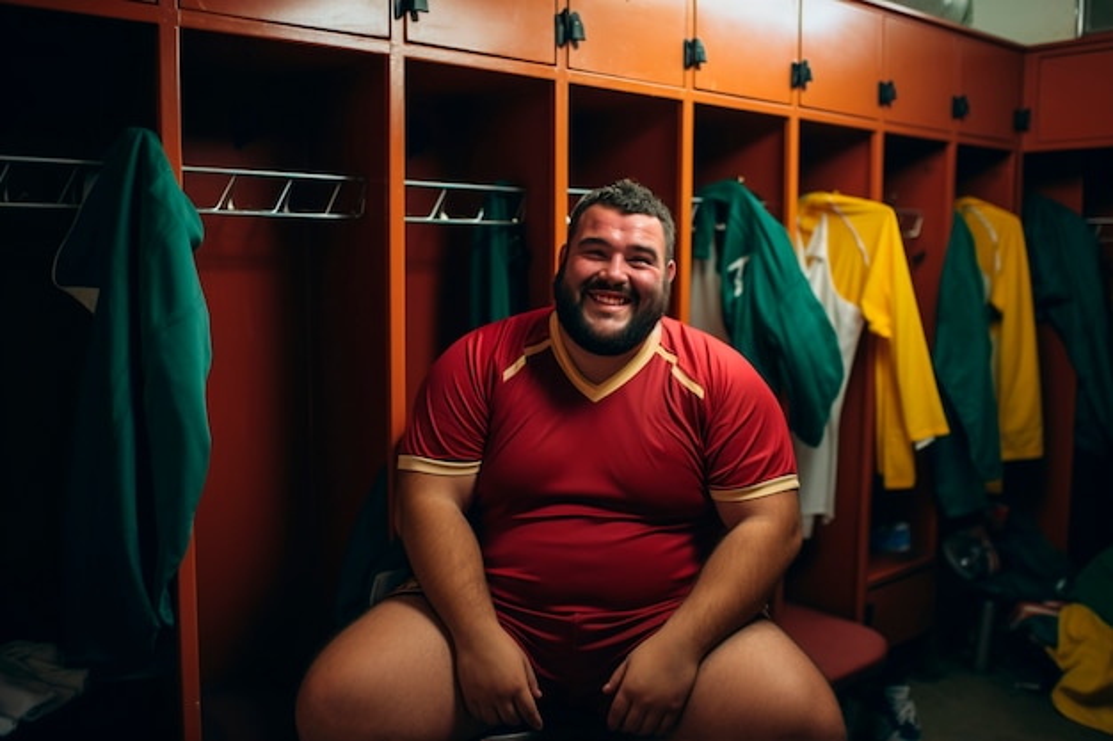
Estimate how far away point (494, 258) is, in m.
2.330
